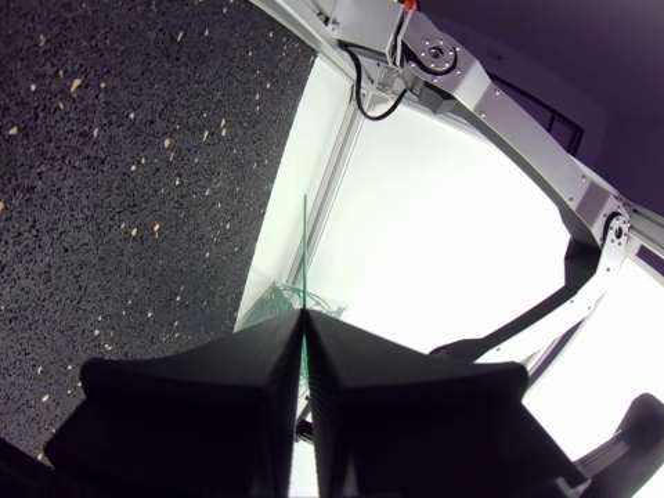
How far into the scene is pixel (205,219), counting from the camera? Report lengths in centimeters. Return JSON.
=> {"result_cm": 24.3}
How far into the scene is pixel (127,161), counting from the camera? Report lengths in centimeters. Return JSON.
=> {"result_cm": 13.2}
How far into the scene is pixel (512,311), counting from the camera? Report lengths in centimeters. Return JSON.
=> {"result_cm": 75.1}
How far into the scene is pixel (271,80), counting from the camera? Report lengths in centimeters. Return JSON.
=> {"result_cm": 24.1}
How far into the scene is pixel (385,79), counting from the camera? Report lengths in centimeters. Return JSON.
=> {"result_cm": 58.2}
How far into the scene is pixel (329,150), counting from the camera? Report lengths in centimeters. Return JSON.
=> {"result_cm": 65.3}
